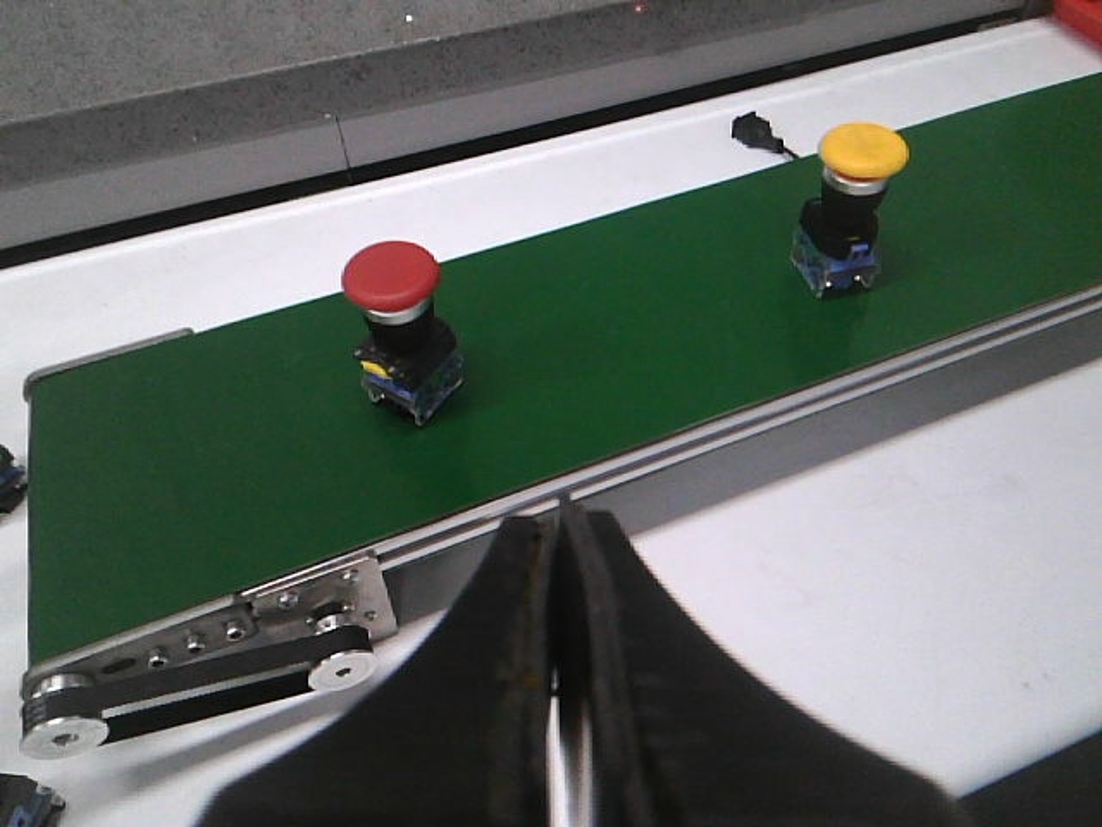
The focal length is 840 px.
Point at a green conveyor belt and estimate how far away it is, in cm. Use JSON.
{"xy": [209, 464], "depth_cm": 36.3}
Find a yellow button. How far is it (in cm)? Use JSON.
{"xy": [858, 150], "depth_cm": 35.9}
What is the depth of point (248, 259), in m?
0.55
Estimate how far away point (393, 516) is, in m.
0.34
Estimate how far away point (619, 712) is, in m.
0.07
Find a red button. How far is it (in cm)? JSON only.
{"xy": [391, 276], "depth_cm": 31.9}
